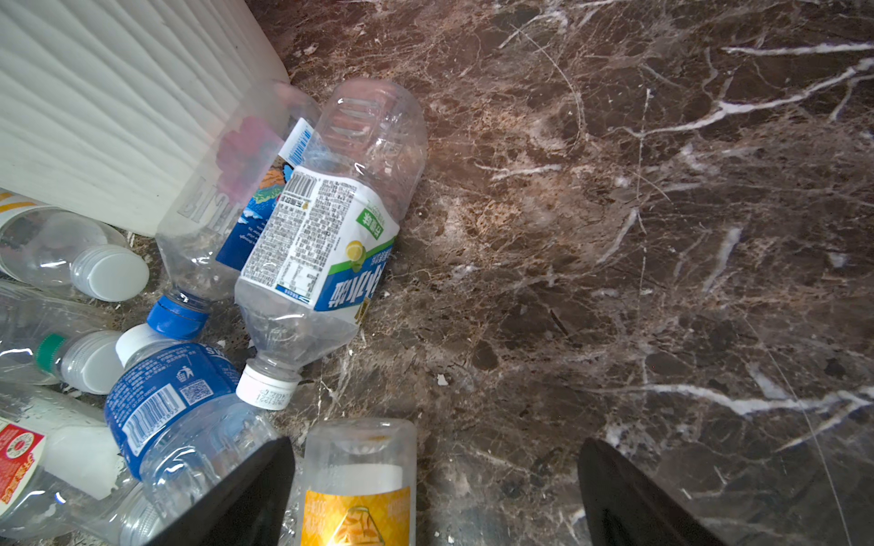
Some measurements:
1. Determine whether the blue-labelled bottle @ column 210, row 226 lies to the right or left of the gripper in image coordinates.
Left
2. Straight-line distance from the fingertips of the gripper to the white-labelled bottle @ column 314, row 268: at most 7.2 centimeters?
Nope
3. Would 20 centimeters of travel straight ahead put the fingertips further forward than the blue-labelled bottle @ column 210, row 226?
Yep
